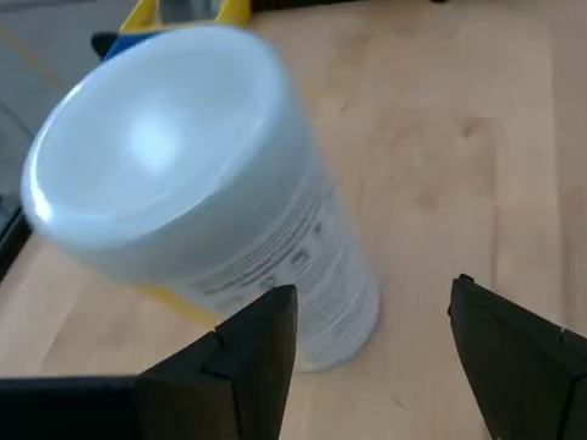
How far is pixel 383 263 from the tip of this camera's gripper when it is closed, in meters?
0.212

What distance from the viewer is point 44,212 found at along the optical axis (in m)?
0.142

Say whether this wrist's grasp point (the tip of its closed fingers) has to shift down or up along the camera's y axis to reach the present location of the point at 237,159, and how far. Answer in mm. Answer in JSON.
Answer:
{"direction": "up", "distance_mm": 39}

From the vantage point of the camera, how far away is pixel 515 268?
0.274 metres

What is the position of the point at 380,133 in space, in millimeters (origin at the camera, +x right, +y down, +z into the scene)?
(86, -84, 381)

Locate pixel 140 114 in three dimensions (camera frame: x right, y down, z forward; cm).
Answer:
(-5.7, -4.0, 15.5)

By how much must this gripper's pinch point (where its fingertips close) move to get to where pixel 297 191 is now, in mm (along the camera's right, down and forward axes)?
(-20, -31, 42)

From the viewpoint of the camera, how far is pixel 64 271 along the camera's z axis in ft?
1.411

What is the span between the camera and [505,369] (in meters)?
0.072

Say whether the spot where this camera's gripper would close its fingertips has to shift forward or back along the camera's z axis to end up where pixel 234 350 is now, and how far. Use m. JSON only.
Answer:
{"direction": "back", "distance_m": 0.039}

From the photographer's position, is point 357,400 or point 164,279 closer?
point 164,279

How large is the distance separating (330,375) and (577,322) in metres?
0.173

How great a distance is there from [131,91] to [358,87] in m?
0.308

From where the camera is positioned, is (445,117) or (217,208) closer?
(217,208)

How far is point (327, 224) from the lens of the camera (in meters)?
0.178

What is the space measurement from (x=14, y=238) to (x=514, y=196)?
1.692 feet

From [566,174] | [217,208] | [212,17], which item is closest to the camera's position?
[217,208]

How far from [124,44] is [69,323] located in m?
0.348

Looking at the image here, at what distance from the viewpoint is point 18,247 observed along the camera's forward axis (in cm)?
46.9

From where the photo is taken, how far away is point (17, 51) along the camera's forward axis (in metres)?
2.833

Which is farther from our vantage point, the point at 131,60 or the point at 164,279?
the point at 131,60

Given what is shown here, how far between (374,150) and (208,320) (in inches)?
9.75

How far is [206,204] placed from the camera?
0.126 meters

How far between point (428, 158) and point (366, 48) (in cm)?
18.1

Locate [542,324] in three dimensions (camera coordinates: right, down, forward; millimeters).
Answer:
(48, 20, 71)

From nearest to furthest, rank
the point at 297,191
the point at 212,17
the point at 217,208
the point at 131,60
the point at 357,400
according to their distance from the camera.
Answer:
the point at 217,208, the point at 297,191, the point at 131,60, the point at 357,400, the point at 212,17

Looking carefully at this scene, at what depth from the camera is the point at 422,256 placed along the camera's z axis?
0.998ft
